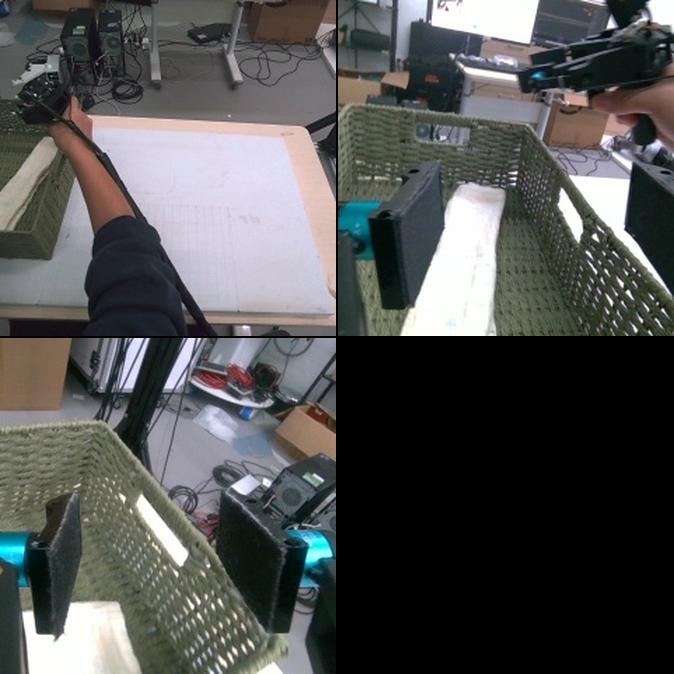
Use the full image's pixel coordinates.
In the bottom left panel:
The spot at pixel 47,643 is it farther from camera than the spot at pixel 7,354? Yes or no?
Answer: No
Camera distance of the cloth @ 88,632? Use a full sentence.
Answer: The cloth @ 88,632 has a depth from the camera of 0.25 m.
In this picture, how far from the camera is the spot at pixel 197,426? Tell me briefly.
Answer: The depth of the spot at pixel 197,426 is 2.27 m.
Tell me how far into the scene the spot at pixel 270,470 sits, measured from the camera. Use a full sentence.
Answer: In this image, the depth of the spot at pixel 270,470 is roughly 2.21 m.
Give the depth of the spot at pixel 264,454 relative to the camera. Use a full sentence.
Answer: From the look of it, the spot at pixel 264,454 is 2.33 m from the camera.
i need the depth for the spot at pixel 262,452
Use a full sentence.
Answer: From the lens, the spot at pixel 262,452 is about 2.36 m away.
